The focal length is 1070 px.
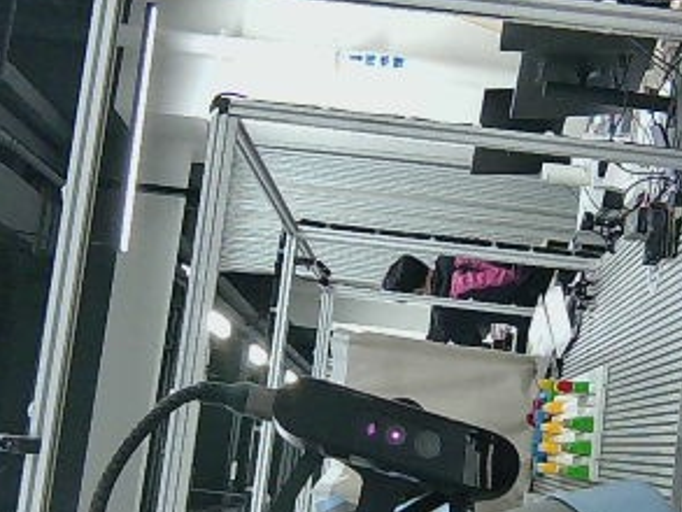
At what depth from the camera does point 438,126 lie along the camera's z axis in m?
2.065

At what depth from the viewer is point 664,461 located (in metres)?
1.911

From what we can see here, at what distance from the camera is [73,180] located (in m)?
1.412

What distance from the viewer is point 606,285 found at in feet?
9.248

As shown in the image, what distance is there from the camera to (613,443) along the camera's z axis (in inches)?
96.67

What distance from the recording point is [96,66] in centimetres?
144.0

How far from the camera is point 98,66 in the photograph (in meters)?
1.441

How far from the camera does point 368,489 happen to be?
0.376 metres

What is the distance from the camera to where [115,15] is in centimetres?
144.4
